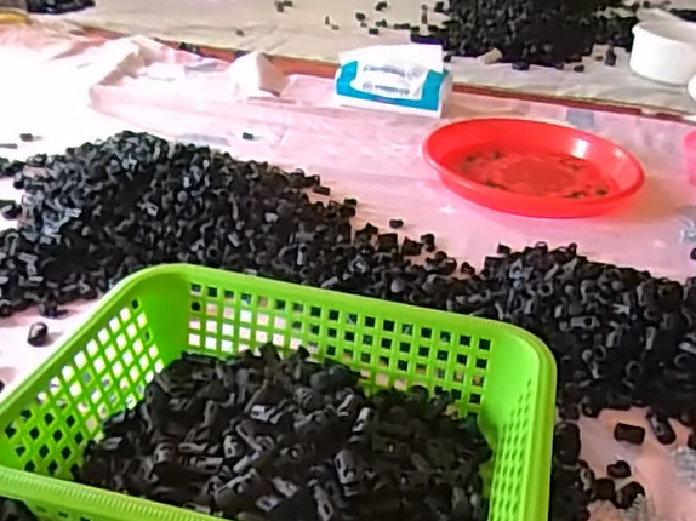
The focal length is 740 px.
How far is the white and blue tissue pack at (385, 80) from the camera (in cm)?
106.7
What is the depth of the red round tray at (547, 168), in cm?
88.6
